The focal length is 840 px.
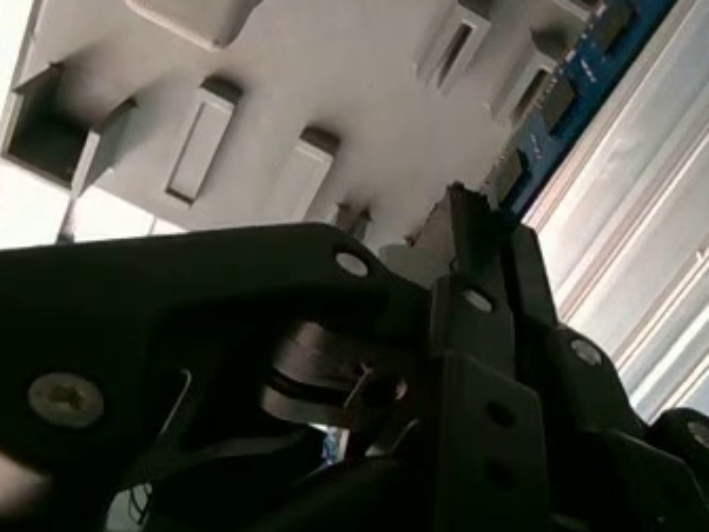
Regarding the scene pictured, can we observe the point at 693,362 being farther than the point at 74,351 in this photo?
Yes

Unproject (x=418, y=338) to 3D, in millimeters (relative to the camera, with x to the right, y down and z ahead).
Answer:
(10, 11, 122)

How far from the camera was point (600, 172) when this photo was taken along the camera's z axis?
377mm

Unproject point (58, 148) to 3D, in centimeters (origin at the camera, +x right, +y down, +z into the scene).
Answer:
(-12.8, -5.1, 37.8)

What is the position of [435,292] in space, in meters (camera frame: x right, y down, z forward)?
(0.013, 0.004, 0.128)

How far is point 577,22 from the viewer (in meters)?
0.343

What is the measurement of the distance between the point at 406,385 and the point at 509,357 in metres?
0.016

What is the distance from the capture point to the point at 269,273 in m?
0.109

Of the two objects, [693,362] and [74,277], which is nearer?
[74,277]

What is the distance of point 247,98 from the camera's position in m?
0.374

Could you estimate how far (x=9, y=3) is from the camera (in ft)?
1.219

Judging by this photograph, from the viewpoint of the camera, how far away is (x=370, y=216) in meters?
0.395

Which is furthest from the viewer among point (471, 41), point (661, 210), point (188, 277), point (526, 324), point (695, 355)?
point (695, 355)

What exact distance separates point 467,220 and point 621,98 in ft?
0.769

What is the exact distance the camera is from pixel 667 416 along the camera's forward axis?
12.4 centimetres

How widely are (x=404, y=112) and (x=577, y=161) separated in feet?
0.268

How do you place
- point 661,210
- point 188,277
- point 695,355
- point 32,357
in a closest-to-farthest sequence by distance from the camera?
point 32,357 < point 188,277 < point 661,210 < point 695,355

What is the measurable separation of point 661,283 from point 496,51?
0.468 ft

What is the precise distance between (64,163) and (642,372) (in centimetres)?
29.7

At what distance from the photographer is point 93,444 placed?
2.96 inches

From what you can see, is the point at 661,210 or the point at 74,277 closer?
the point at 74,277

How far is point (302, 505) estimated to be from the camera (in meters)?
0.080

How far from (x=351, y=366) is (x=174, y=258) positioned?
0.097 feet
